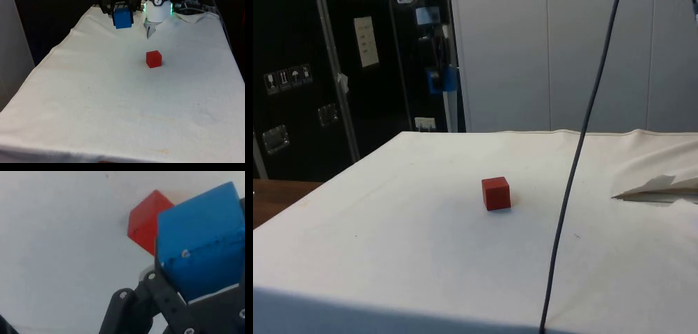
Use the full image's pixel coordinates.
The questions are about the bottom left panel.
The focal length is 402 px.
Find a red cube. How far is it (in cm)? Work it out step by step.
Position in the image: (144, 223)
Edges: (137, 244), (159, 191)
Apparent size = sqrt((159 - 137)^2 + (244 - 191)^2) = 57 px
Real size ≈ 7.0 cm
Depth = focal length * real size / apparent size = 402 * 7.0 / 57 = 49.4 cm
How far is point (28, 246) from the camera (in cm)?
58.0
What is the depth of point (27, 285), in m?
0.641
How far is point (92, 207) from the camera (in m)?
0.523
